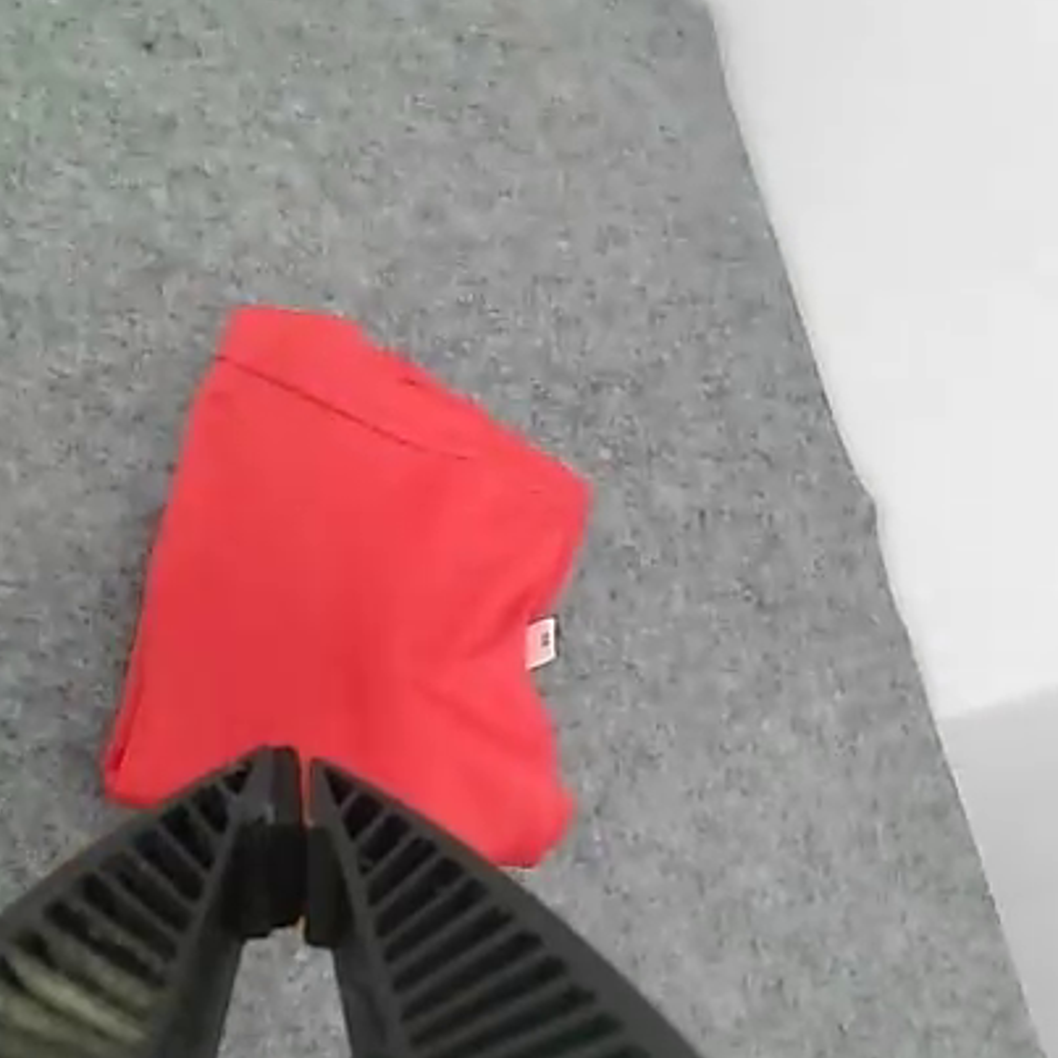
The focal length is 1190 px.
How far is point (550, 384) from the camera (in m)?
0.473
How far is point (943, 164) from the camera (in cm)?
52.4
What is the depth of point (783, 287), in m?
0.568
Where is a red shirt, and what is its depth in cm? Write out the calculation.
Position in the image: (350, 589)
Opposite edges: (152, 548), (549, 611)
Apparent size = √((549 − 152)² + (611 − 548)²) = 402 px
True size ≈ 12.5 cm
Depth = focal length × true size / apparent size = 1190 × 12.5 / 402 = 37.0 cm
